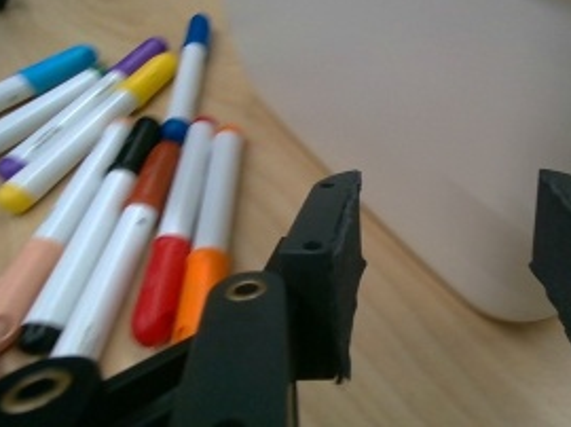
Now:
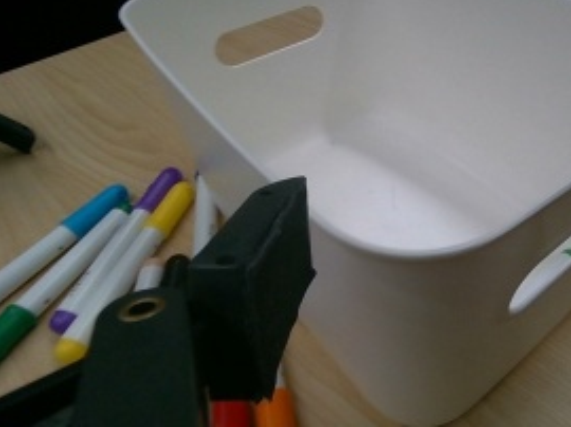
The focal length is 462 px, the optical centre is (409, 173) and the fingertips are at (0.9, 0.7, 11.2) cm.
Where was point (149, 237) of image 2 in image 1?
[121, 99]
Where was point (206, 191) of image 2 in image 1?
[192, 60]
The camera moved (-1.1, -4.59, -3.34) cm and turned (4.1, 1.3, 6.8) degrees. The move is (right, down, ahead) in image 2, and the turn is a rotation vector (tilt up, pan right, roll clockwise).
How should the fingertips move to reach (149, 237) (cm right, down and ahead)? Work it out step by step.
In image 1: (121, 99)
Lens distortion: small
Corrected for the turn = (121, 99) rotated by (-4.1, -1.3, -6.8) degrees = (103, 167)
Shift in y = 167 - 237 = -70 px
Pixels from centre = 167 - 173 = -6 px
Depth = (focal length * move down - pixels from centre * move ahead) / shift = (462 * (-4.59) - (-6) * (-3.34)) / (-70) = (-2120.58 - 20.04) / (-70) = -2140.62 / (-70) = 30.6 cm
Right of the camera ~ -17.4 cm
Down from the camera ~ 4.3 cm
From the fingertips = (right, down, depth) - fingertips = (-17.4, 4.3, 30.6) - (0.9, 0.7, 11.2) = (-18.3, 3.6, 19.4) cm
Between the fingers? no
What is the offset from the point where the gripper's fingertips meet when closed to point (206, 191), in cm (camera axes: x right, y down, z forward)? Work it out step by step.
In image 1: (192, 60)
Lens distortion: small
Corrected for the turn = (192, 60) rotated by (-4.1, -1.3, -6.8) degrees = (172, 120)
Shift in y = 120 - 191 = -71 px
Pixels from centre = 120 - 173 = -53 px
Depth = (focal length * move down - pixels from centre * move ahead) / shift = (462 * (-4.59) - (-53) * (-3.34)) / (-71) = (-2120.58 - 177.02) / (-71) = -2297.6 / (-71) = 32.4 cm
Right of the camera ~ -14.4 cm
Down from the camera ~ 1.3 cm
From the fingertips = (right, down, depth) - fingertips = (-14.4, 1.3, 32.4) - (0.9, 0.7, 11.2) = (-15.3, 0.6, 21.2) cm
Between the fingers? no
